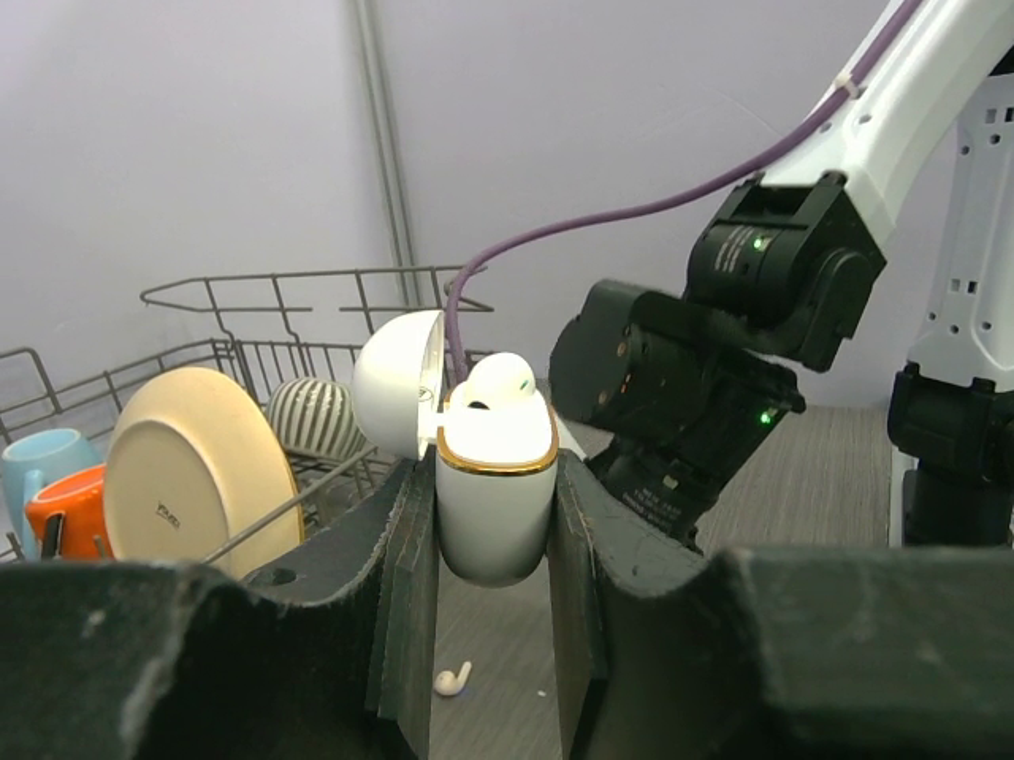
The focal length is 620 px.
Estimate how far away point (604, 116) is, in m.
0.799
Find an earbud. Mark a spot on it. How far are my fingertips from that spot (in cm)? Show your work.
Where the fingertips would meet: at (494, 459), depth ≈ 14.9 cm
Earbud: at (501, 380), depth ≈ 12.8 cm
Forward = object depth - fingertip depth = 12.8 - 14.9 = -2.1 cm
Right of the fingertips ≈ 0.2 cm
Down from the fingertips ≈ -1.9 cm
Total distance = √(forward² + right² + down²) = √((-2.1)² + 0.2² + (-1.9)²) = 2.8 cm
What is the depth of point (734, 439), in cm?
30.4
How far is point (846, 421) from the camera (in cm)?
70.2
